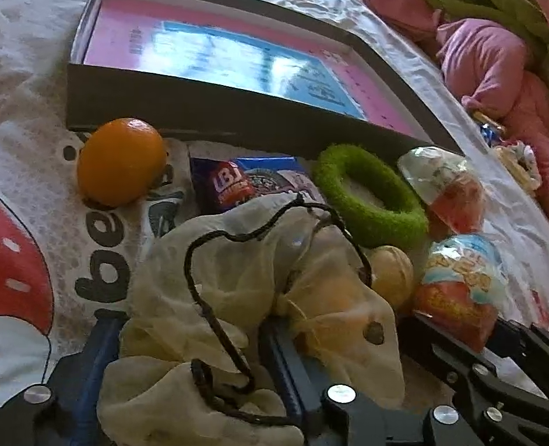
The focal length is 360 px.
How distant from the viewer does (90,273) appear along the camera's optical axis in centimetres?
11.3

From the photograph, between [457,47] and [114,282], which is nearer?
[114,282]

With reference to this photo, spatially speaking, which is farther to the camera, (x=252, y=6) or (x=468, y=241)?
(x=252, y=6)

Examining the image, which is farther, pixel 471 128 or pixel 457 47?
pixel 457 47

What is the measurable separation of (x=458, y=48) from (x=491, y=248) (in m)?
0.744

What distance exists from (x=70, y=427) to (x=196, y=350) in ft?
0.126

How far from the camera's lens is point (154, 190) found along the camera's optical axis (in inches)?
5.83

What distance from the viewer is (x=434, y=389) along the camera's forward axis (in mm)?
156

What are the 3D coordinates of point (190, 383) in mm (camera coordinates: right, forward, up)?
(-19, 78, -38)

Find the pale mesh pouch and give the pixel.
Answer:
(246,334)

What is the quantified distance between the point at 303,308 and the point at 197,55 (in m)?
0.223

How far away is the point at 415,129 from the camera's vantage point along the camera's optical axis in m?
0.329

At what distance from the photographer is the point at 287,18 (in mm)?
367

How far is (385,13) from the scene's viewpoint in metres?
0.867

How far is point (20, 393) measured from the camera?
0.199 feet

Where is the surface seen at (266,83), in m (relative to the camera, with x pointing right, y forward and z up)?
(-0.003, 0.261, 0.106)

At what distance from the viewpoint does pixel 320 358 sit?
0.334ft

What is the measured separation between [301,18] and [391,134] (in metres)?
0.230
